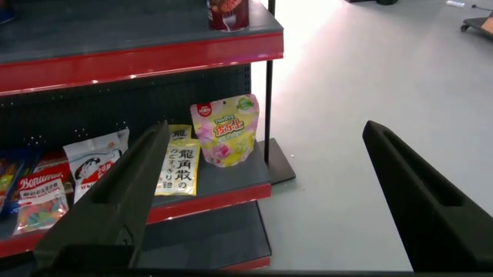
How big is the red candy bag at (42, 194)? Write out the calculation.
Physical span: about 15.3 cm
Edge pixels: (40, 229), (44, 170)
Span in pixels = sqrt((44 - 40)^2 + (229 - 170)^2) = 59 px
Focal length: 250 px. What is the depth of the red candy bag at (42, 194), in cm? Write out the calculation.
Distance = focal length * physical span / span in pixels = 250 * 15.3 / 59 = 64.8 cm
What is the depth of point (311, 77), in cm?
197.3
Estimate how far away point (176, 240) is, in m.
0.982
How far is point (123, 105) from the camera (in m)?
0.763
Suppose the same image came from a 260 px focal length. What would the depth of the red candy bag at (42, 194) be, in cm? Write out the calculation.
Distance = focal length * physical span / span in pixels = 260 * 15.3 / 59 = 67.4 cm
